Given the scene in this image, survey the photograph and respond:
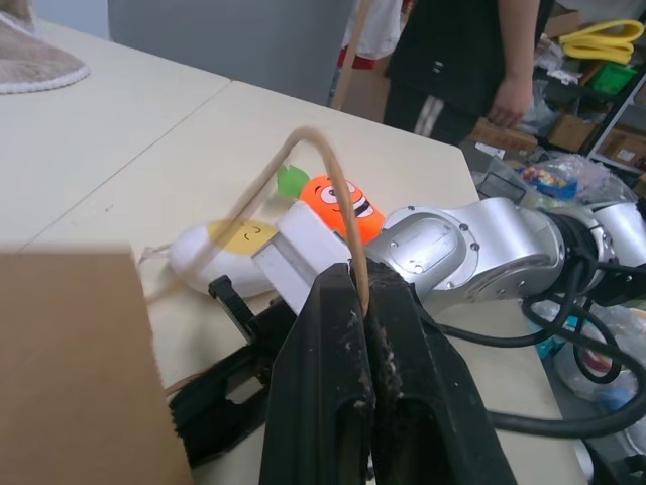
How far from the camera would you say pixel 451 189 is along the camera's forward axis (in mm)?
511

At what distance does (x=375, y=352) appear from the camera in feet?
0.211

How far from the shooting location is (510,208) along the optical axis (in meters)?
0.230

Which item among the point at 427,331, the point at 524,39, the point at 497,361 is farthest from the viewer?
the point at 524,39

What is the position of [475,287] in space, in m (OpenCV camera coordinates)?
(0.083, 0.023, 0.216)

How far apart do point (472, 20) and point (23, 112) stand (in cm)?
85.2

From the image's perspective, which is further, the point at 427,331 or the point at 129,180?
the point at 129,180

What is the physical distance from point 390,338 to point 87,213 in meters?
0.308

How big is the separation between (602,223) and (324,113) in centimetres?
43.9

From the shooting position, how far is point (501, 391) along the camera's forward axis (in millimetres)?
275

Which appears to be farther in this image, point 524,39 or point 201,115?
point 524,39

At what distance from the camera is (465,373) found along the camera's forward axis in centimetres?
6.3

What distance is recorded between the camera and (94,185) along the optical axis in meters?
0.330

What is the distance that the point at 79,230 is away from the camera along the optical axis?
0.287m

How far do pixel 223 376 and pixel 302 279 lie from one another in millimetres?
69

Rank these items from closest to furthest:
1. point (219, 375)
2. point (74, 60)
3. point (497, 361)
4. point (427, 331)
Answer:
1. point (427, 331)
2. point (219, 375)
3. point (497, 361)
4. point (74, 60)

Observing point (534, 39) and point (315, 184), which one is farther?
point (534, 39)

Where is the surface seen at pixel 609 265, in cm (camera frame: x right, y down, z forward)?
(18.0, 1.2, 24.8)

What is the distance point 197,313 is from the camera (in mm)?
263

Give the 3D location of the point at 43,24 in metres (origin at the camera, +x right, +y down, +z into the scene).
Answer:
(-0.411, -0.326, 0.580)

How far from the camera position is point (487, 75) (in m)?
0.889

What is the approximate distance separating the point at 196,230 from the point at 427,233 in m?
0.153

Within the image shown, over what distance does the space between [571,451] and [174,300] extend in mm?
278
